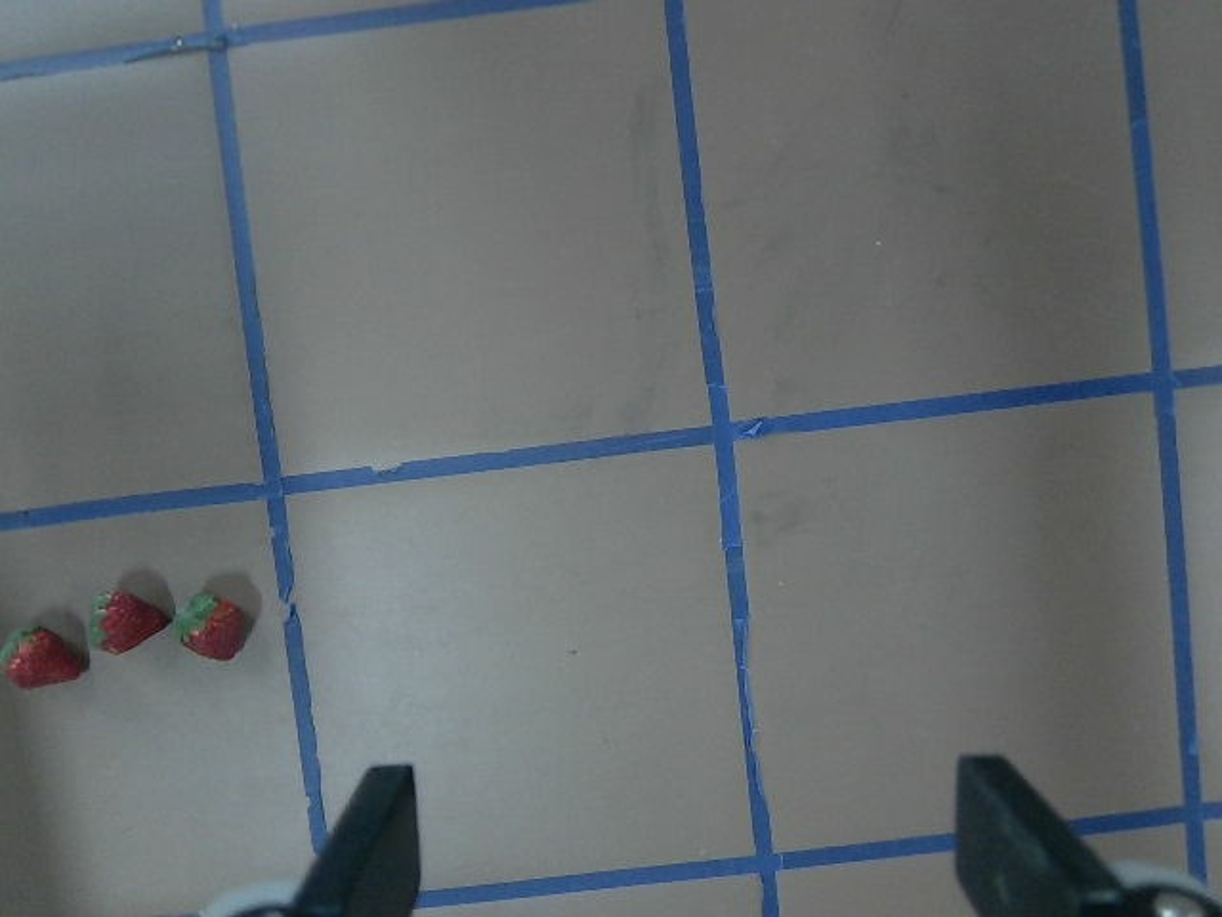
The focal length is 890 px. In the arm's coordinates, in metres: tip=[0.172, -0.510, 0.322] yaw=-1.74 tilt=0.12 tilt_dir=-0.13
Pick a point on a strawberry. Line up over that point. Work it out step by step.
Strawberry: pixel (35, 658)
Going straight down, the gripper lands at: (646, 578)
Error right in the picture ≈ -0.320 m
Error up in the picture ≈ -0.032 m
Picture right, in the arm's axes = (cos(yaw), sin(yaw)) = (cos(-1.74), sin(-1.74)) = (-0.168, -0.986)
Picture up, in the arm's axes = (-sin(yaw), cos(yaw)) = (0.986, -0.168)
Move = error right × picture right + error up × picture up = -0.320 × (-0.168, -0.986) + (-0.032) × (0.986, -0.168) = (0.022, 0.321) m
Target = tip + move = (0.172, -0.510) + (0.022, 0.321) = (0.194, -0.189) m
Length of the move = √(0.022² + 0.321²) = 0.322 m
Lined up already (within 0.02 m)? 0.322 ≥ 0.02, so no
